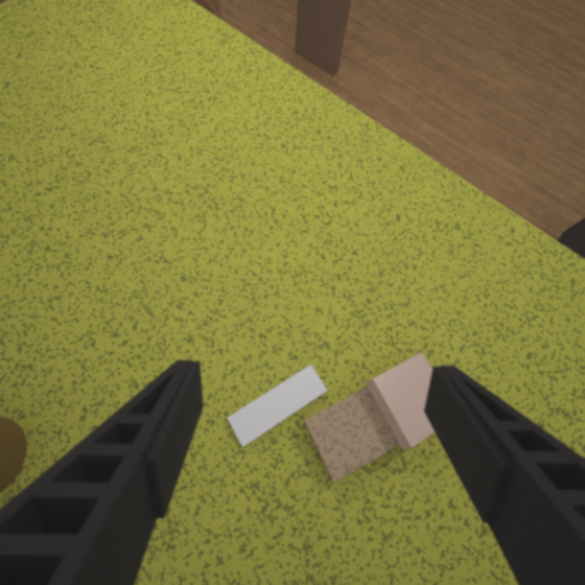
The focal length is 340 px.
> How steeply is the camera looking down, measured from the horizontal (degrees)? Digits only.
68
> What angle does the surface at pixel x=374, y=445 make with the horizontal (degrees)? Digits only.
0
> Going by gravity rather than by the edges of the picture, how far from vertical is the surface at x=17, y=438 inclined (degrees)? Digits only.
3
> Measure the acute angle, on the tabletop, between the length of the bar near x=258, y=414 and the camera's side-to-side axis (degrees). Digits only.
32
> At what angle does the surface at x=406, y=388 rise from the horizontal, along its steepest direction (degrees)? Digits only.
16
